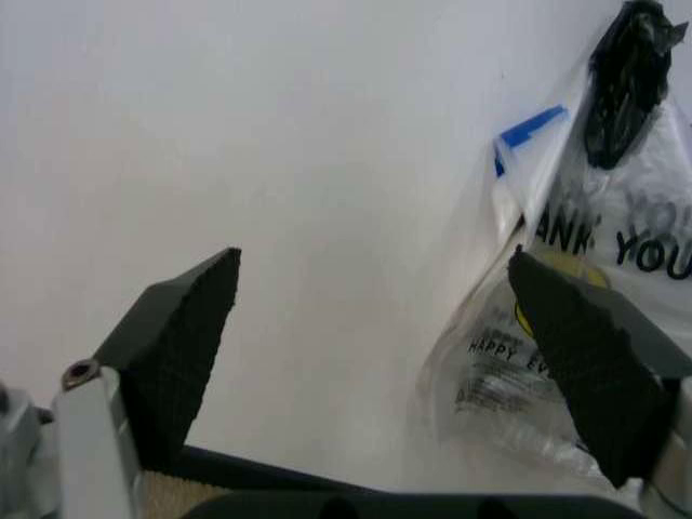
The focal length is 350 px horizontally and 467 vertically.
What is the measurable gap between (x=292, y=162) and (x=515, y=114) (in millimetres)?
276

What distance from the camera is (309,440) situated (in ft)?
1.857

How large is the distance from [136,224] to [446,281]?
1.406ft

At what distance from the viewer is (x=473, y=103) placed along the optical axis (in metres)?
0.418

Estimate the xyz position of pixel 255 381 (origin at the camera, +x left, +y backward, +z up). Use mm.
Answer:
(135, -539, -136)

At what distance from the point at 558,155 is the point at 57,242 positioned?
64.4cm

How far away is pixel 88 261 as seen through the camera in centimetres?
49.6

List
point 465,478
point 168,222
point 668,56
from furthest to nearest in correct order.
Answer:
point 465,478
point 168,222
point 668,56

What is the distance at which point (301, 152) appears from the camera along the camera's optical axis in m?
0.443

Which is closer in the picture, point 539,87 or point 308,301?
point 539,87

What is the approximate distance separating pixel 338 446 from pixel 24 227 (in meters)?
0.518

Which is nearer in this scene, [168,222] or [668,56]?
[668,56]

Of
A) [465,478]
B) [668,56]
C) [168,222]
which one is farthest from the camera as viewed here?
[465,478]

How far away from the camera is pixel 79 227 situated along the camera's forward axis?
0.483m

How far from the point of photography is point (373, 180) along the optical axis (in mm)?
448

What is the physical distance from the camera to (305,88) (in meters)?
0.422

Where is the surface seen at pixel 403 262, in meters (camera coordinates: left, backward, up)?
(-0.082, -0.476, 0.001)

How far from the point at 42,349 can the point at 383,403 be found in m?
0.534

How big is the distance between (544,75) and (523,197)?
5.02 inches

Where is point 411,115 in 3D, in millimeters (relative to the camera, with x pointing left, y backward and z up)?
(-82, -425, 134)

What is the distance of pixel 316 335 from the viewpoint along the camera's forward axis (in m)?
0.512

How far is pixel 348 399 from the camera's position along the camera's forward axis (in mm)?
541

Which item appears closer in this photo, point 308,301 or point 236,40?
point 236,40
